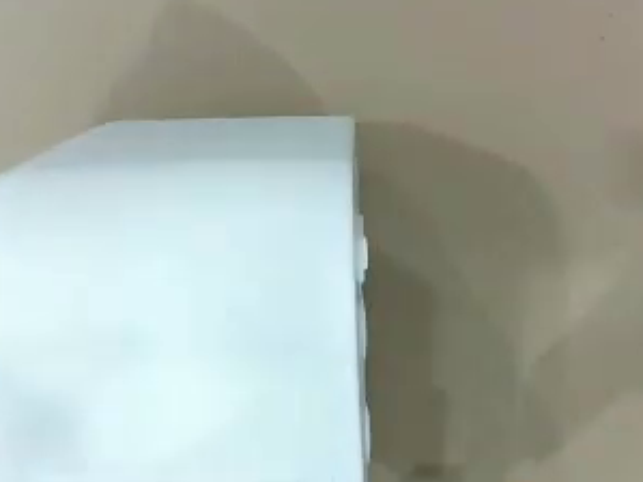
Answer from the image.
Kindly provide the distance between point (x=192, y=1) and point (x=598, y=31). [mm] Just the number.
73
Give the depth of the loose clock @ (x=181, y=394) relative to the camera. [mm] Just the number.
82
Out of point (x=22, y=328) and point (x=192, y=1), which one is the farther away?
point (x=192, y=1)
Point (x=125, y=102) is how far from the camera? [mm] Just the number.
141
